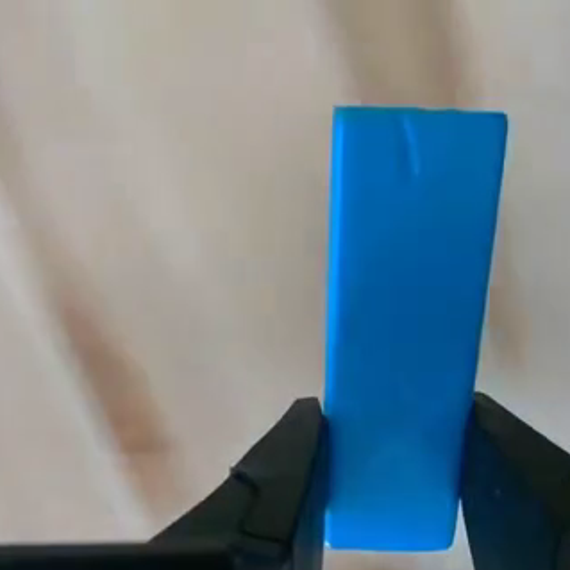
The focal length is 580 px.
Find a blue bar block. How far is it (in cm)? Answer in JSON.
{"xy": [417, 158], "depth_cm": 8.1}
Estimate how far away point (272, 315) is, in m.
0.150
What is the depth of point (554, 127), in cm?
13.8
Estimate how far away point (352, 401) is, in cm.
9.1
